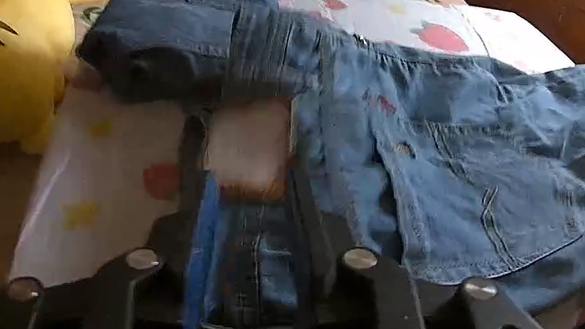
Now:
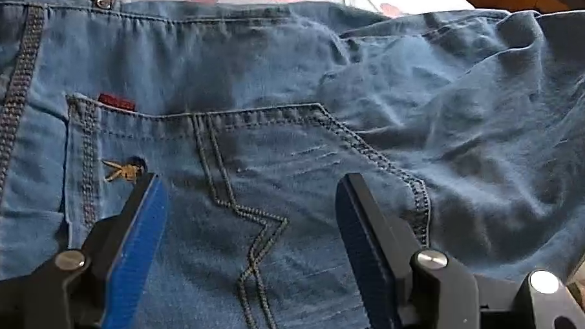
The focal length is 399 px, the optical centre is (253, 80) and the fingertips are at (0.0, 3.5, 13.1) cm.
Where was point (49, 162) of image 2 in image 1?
[362, 137]
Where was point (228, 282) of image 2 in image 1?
[476, 216]
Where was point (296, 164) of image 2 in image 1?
[494, 159]
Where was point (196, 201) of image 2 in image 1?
[446, 173]
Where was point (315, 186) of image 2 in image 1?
[508, 171]
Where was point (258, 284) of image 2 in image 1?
[492, 218]
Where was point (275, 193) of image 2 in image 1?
[487, 173]
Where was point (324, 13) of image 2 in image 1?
[489, 65]
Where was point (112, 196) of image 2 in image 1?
[403, 163]
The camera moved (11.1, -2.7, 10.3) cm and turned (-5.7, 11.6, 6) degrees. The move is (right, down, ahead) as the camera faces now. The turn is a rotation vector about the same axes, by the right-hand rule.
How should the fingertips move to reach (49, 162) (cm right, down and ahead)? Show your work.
In image 1: (362, 137)
Lens distortion: too large to triangulate
Depth: about 16.0 cm
Right of the camera: about -9.2 cm
Down from the camera: about 3.7 cm
Offset = (right, down, depth) - fingertips = (-9.2, 3.7, 16.0) - (0.0, 3.5, 13.1) = (-9.2, 0.2, 2.9) cm
Would closing now pinch that exact spot? no
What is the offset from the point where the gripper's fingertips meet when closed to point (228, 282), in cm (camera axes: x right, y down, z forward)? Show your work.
In image 1: (476, 216)
Lens distortion: too large to triangulate
Depth: about 14.6 cm
Right of the camera: about -1.0 cm
Down from the camera: about 8.1 cm
Offset = (right, down, depth) - fingertips = (-1.0, 8.1, 14.6) - (0.0, 3.5, 13.1) = (-1.0, 4.6, 1.5) cm
Would closing now pinch that exact spot? no
